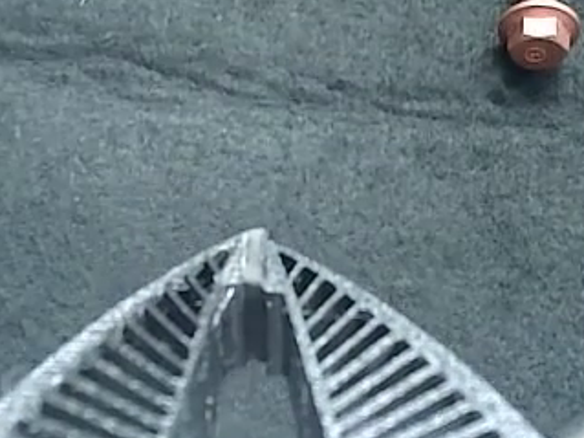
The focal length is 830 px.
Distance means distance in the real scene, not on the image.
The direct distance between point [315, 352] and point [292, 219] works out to 8 cm.
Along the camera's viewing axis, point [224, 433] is 17 cm out.
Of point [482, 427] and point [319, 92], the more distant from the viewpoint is point [319, 92].
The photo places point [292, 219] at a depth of 19 cm.
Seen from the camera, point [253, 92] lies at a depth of 20 cm.
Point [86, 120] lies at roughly 19 cm from the camera.
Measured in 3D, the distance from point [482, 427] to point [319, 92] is 12 cm.
